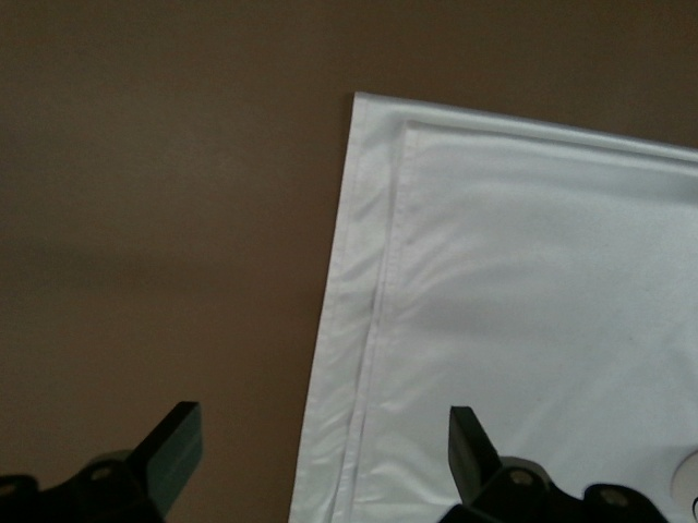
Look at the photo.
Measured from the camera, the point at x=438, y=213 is 35 cm away.
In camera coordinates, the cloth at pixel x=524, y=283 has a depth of 37 cm.
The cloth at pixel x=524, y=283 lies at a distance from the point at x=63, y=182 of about 39 cm.
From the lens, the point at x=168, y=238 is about 35 cm away.
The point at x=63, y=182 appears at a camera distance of 33 cm.
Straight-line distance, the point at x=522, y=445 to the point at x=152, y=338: 36 cm.
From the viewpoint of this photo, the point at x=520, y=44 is 33 cm away.
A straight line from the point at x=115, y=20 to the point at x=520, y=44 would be 31 cm long.
